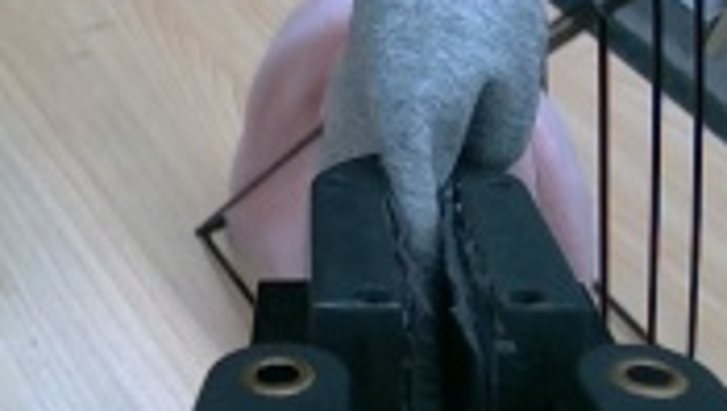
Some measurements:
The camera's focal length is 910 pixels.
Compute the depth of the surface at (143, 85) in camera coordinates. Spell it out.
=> Five hundred two millimetres
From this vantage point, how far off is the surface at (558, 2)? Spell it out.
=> One thousand six hundred sixty-one millimetres
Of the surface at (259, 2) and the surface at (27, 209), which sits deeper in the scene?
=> The surface at (259, 2)
